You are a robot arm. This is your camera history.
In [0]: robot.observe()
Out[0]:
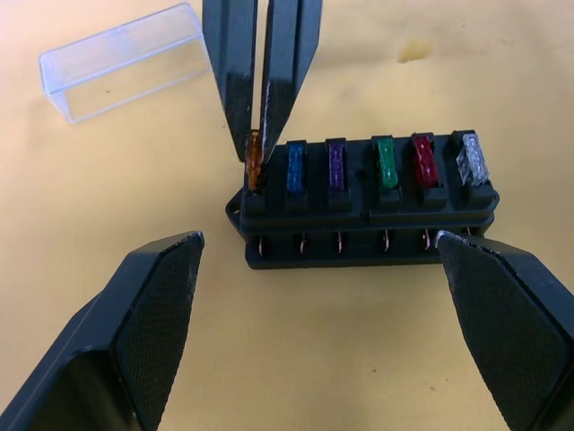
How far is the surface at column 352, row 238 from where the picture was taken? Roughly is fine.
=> 13 centimetres.
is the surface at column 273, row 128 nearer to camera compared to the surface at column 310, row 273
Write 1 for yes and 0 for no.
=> 1
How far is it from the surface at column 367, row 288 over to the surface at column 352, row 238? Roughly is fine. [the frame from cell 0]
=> 2 centimetres.
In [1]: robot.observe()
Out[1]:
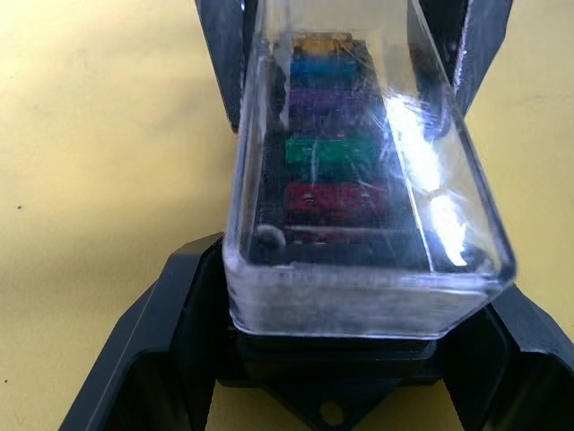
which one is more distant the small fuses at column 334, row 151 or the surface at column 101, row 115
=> The surface at column 101, row 115.
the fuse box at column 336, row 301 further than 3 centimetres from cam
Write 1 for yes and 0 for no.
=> 1
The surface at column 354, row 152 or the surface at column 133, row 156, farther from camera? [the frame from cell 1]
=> The surface at column 133, row 156.
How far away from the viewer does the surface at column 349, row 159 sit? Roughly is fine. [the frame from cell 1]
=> 6 centimetres.
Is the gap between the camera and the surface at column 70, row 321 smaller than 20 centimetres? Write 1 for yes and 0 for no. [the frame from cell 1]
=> 1
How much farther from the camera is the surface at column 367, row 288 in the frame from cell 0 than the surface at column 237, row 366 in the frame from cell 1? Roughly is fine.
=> 6 centimetres.
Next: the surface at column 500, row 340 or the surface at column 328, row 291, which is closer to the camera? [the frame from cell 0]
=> The surface at column 500, row 340.
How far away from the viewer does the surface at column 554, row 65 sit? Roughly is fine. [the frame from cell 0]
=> 17 centimetres.
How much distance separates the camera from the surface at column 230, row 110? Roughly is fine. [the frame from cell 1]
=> 10 centimetres.
